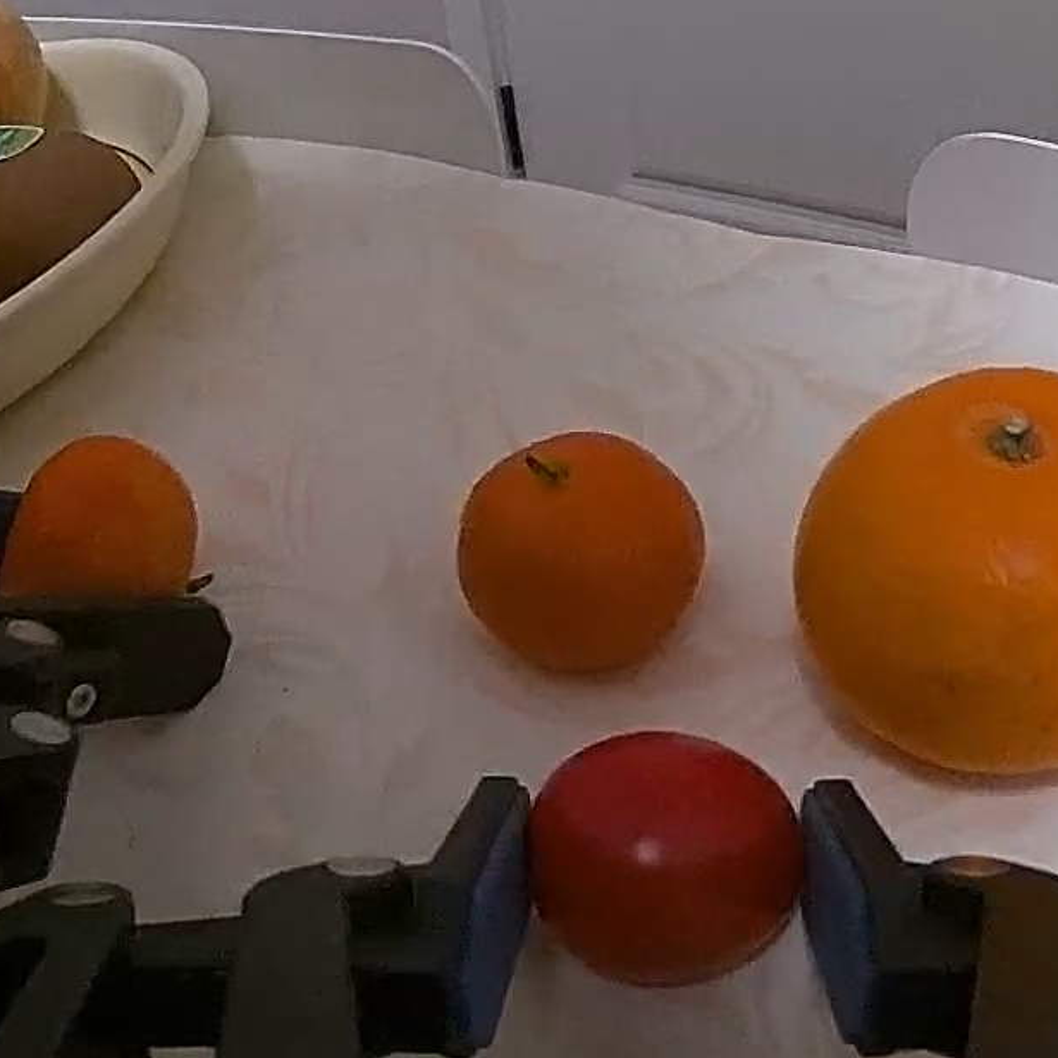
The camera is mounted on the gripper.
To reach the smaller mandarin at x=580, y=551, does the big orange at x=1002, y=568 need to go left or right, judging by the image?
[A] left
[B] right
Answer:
A
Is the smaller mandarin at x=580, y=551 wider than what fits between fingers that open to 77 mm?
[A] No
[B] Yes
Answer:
A
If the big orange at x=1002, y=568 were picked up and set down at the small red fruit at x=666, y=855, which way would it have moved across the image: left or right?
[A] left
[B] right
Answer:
A
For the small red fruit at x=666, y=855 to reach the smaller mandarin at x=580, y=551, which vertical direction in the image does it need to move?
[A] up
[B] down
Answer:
A
